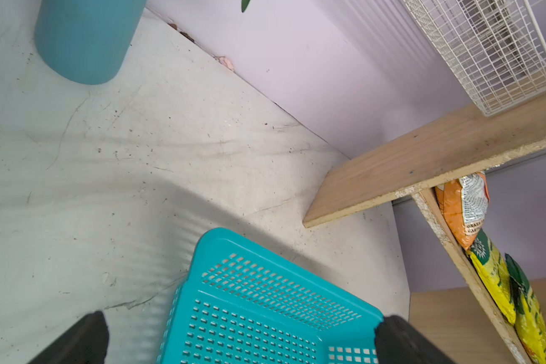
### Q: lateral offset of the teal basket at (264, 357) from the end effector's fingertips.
right by 2.6 cm

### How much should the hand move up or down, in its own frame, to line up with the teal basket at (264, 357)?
down by 30.9 cm

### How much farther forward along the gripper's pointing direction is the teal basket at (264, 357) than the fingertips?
17.9 cm

